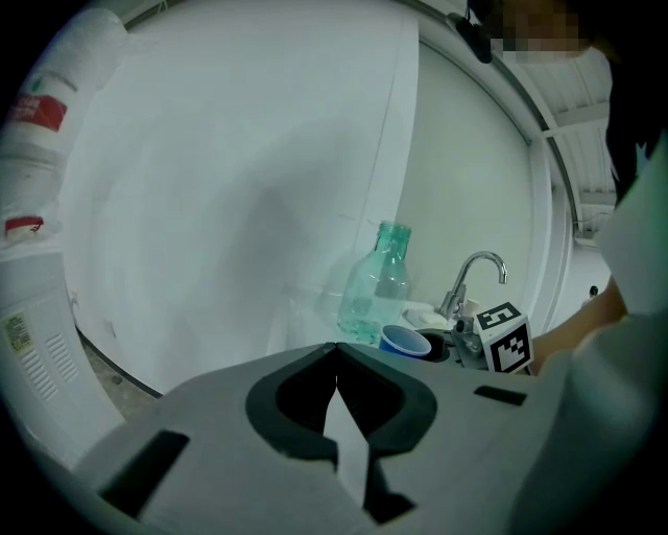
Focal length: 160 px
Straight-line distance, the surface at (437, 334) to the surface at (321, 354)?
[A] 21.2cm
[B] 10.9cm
A
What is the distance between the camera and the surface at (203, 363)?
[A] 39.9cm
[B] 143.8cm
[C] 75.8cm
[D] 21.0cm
A
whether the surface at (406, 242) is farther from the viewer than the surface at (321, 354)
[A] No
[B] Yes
B
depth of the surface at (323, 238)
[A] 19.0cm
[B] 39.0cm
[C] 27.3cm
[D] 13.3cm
B
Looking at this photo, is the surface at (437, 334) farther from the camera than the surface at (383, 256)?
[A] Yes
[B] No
B
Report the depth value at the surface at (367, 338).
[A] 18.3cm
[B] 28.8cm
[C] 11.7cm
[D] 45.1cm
B
